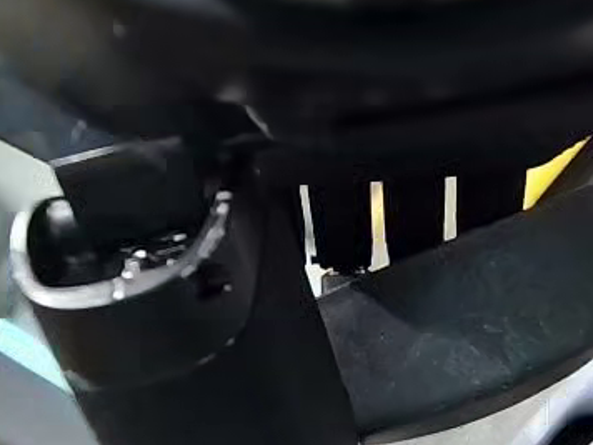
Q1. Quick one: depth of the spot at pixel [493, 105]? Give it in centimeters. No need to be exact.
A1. It's 6 cm away.

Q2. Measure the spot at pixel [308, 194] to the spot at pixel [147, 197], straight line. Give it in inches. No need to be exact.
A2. My estimate is 1 in.

